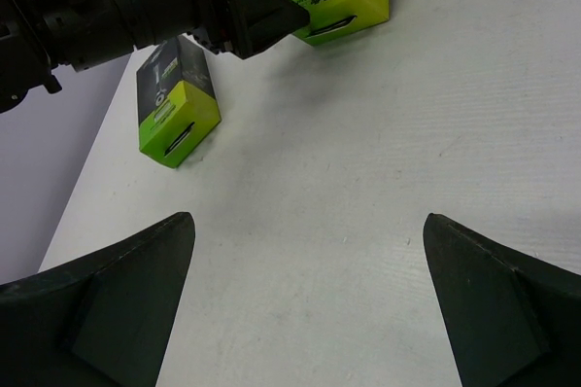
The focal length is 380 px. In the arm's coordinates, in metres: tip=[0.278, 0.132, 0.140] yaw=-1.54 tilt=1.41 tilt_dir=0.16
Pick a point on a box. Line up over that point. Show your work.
Box: at (178, 105)
Where the gripper would land: (442, 277)
Gap right in the image ≈ -0.263 m
Gap up in the image ≈ 0.229 m
Image right, in the arm's axes = (cos(yaw), sin(yaw)) = (cos(-1.54), sin(-1.54)) = (0.031, -1.000)
Image up, in the arm's axes = (-sin(yaw), cos(yaw)) = (1.000, 0.031)
Move = gap right × image right + gap up × image up = -0.263 × (0.031, -1.000) + 0.229 × (1.000, 0.031) = (0.221, 0.270) m
Target = tip + move = (0.278, 0.132) + (0.221, 0.270) = (0.499, 0.402) m
Distance to move = √(0.221² + 0.270²) = 0.349 m
Lined up already (within 0.02 m)? 0.349 ≥ 0.02, so no
